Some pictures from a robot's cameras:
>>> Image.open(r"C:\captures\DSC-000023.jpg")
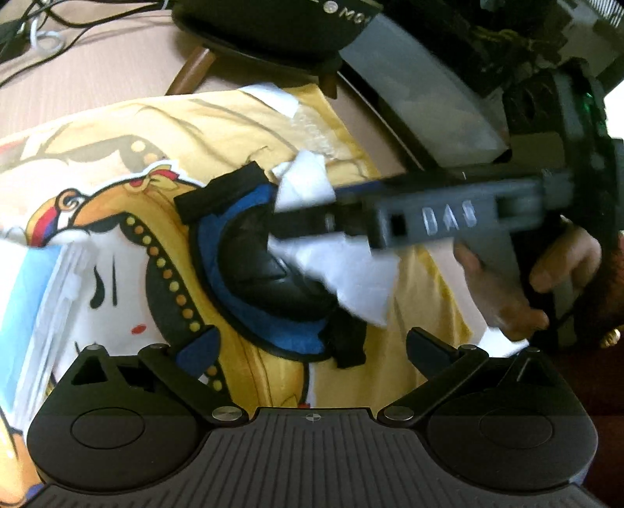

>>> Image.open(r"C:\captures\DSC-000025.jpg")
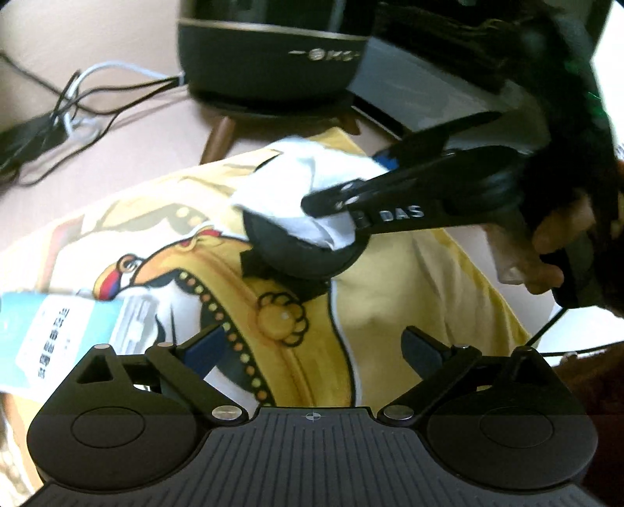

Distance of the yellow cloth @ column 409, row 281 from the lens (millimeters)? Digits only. 231
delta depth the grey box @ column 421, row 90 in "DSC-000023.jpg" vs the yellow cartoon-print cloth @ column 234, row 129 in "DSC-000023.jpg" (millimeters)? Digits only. 64
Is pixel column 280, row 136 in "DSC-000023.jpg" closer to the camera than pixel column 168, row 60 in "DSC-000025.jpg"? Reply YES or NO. YES
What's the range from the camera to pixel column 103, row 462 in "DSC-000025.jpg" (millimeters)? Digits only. 32
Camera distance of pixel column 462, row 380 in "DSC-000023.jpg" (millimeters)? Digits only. 69
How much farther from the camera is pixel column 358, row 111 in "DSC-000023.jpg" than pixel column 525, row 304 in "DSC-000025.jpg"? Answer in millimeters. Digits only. 96
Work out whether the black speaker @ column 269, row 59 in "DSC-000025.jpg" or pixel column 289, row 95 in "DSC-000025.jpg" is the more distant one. pixel column 289, row 95 in "DSC-000025.jpg"
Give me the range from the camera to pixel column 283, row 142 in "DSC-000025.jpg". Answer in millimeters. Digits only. 306
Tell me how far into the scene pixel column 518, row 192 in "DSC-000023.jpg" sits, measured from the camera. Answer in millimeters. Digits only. 95
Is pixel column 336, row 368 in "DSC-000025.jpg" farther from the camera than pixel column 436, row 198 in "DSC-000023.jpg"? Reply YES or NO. YES
